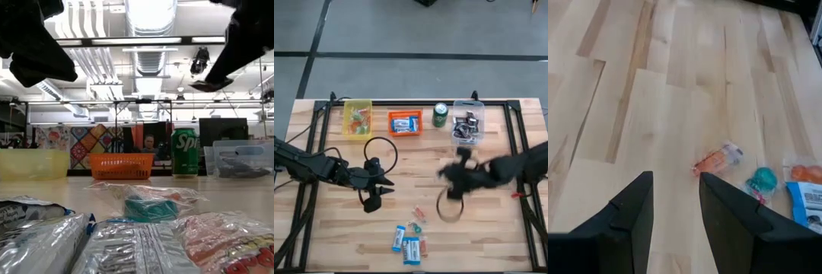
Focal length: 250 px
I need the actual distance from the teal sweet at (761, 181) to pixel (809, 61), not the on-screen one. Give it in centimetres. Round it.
29 centimetres

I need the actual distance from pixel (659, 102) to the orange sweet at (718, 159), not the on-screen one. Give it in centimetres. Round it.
10 centimetres

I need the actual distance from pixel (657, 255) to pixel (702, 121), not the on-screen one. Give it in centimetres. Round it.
17 centimetres

